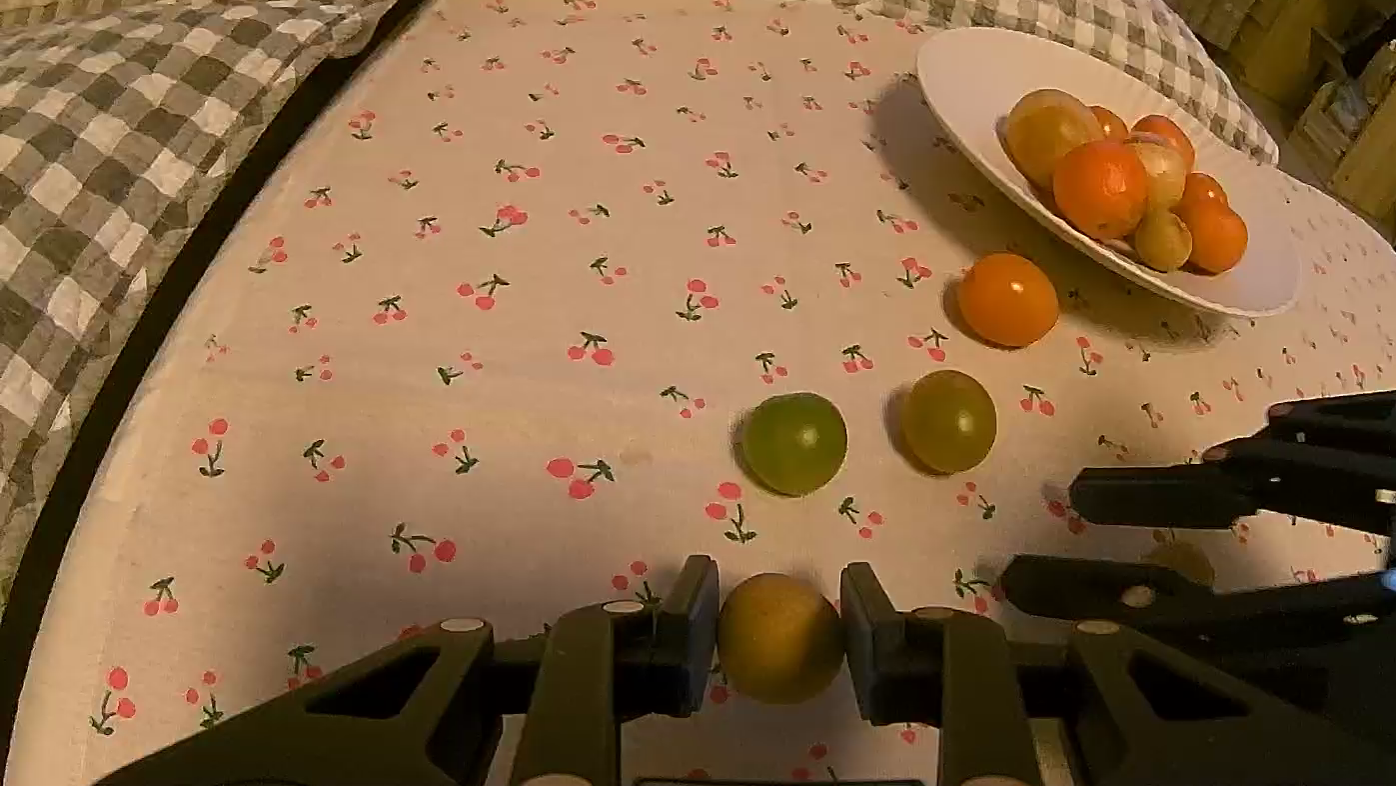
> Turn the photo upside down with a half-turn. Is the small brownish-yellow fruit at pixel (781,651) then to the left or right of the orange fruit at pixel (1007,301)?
Right
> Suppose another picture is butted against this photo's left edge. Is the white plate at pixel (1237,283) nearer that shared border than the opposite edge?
No
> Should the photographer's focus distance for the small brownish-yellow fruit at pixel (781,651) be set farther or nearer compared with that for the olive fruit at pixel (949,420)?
Nearer
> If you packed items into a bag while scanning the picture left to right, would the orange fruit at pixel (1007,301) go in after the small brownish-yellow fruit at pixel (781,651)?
Yes
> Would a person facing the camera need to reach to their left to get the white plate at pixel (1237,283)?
Yes
